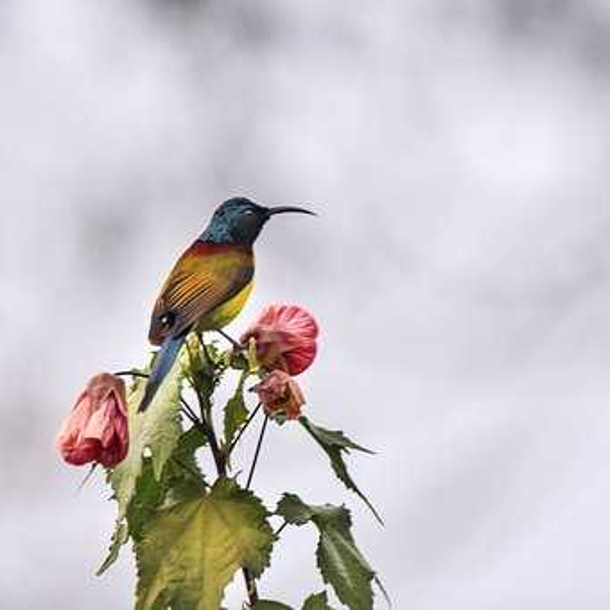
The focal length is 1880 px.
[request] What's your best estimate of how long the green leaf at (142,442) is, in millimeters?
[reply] My estimate is 87 mm.
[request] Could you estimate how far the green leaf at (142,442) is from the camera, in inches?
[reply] Its depth is about 28.9 in.
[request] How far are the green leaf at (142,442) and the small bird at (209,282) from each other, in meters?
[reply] roughly 0.069 m
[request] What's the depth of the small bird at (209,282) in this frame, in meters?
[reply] Its depth is about 0.747 m.
